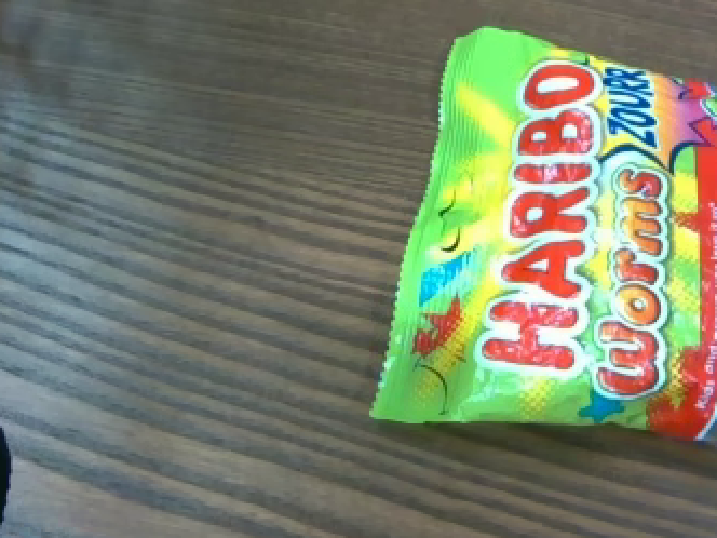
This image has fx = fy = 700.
- the green-and-red packet at (694, 247) left/right from fingers: Right 86 millimeters
- tool tip to the green-and-red packet at (694, 247) along axis: 89 millimeters
